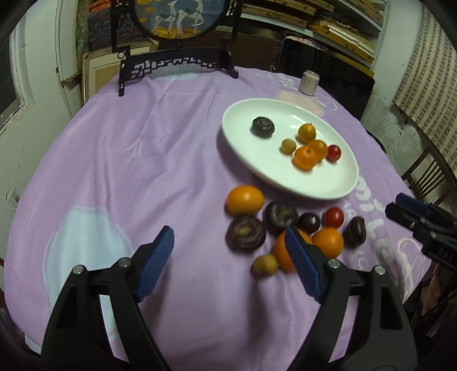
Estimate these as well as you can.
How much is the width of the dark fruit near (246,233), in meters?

roughly 0.040 m

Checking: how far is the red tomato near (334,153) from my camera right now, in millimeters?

roughly 273 mm

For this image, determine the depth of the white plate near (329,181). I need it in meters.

roughly 0.255 m

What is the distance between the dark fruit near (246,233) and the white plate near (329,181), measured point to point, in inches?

roughly 7.0 in

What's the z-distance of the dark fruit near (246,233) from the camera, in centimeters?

roughly 16.8 cm

